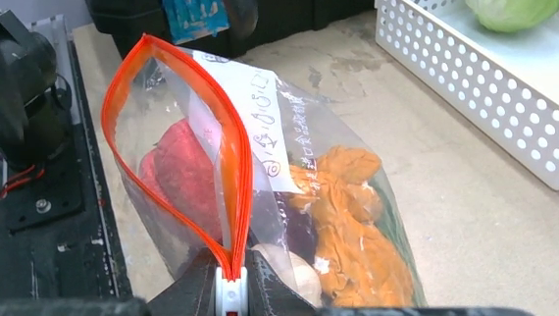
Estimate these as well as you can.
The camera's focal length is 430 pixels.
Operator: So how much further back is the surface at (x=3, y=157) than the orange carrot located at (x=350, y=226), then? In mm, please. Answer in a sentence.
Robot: The extra depth of the surface at (x=3, y=157) over the orange carrot located at (x=350, y=226) is 193 mm.
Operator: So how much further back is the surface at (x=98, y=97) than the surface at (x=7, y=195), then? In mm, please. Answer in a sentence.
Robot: The extra depth of the surface at (x=98, y=97) over the surface at (x=7, y=195) is 111 mm.
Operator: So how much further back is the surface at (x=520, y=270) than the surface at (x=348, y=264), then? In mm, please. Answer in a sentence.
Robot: The extra depth of the surface at (x=520, y=270) over the surface at (x=348, y=264) is 130 mm.
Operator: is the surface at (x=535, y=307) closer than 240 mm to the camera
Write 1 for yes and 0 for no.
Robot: 0
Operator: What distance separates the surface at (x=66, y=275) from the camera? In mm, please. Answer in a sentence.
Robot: The photo places the surface at (x=66, y=275) at a depth of 343 mm.
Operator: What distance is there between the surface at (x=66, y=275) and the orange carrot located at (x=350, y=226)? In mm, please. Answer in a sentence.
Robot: The real-world distance between the surface at (x=66, y=275) and the orange carrot located at (x=350, y=226) is approximately 255 mm.
